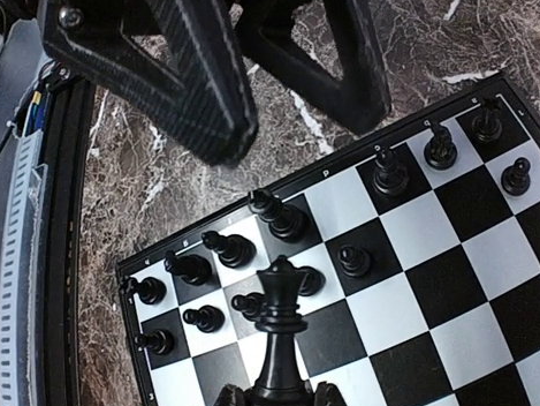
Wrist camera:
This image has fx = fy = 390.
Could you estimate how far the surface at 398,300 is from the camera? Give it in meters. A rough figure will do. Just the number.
0.18
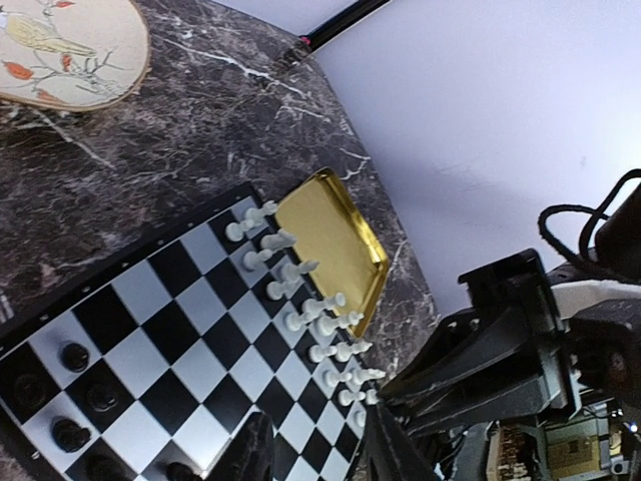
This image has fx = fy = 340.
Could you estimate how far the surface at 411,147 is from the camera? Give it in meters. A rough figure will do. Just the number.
0.68
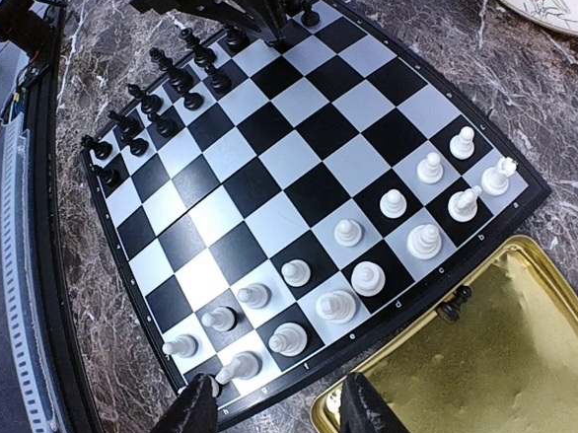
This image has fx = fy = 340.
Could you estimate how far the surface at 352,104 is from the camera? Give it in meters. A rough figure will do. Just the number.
0.22
